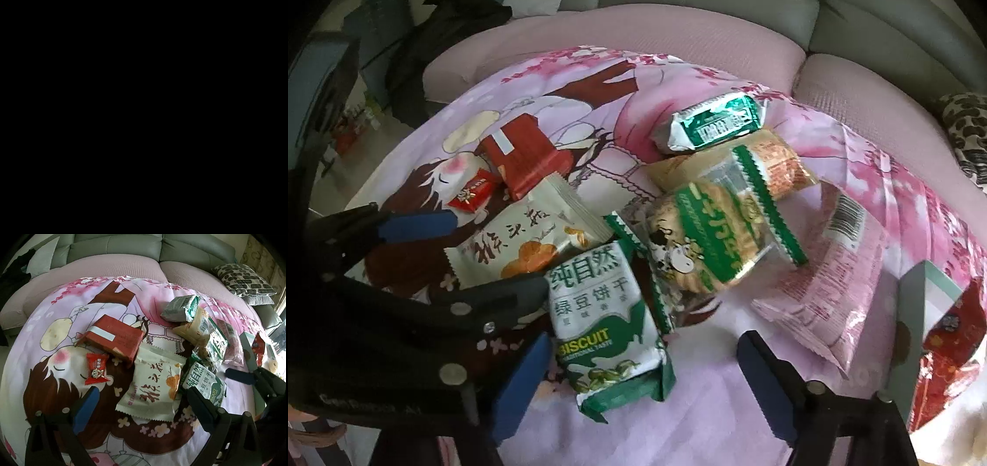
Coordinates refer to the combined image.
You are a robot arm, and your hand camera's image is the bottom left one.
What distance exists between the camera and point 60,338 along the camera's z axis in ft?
0.42

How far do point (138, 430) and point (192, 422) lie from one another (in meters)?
0.07

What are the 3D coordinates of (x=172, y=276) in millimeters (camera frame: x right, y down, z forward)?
(136, -362, 387)

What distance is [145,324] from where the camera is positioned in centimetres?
16.7

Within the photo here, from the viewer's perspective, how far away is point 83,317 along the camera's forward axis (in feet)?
0.49

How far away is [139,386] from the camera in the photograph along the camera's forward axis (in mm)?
109

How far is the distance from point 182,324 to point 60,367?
0.19 meters

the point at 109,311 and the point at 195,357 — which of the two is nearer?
the point at 195,357

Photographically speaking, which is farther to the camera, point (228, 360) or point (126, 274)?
point (126, 274)

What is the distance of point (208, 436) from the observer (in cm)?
10.0

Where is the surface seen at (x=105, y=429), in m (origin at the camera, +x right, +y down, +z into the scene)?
(-0.040, 0.079, 0.095)

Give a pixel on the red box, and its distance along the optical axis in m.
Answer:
(114, 339), 0.124 m

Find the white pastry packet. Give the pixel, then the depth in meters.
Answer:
(152,385), 0.111 meters

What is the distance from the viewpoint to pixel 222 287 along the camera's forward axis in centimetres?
38.1

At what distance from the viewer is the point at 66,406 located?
3.74 inches

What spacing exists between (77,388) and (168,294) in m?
0.26

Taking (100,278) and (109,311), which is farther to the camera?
(100,278)

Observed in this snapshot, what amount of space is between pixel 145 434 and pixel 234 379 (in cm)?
15.8

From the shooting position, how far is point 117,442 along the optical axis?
0.295ft
